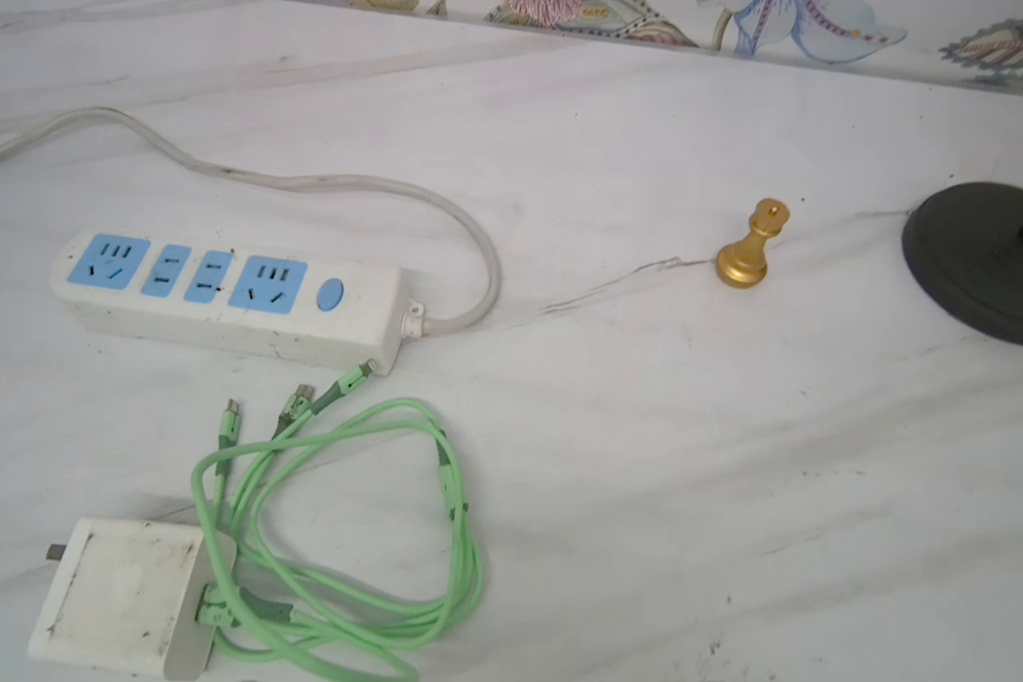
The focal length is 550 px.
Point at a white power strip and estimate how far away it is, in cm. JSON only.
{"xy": [217, 296], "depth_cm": 29.6}
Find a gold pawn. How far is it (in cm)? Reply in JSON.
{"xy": [739, 264], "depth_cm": 32.7}
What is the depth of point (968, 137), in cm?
41.4
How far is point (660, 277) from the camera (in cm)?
34.3
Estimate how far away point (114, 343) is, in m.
0.31
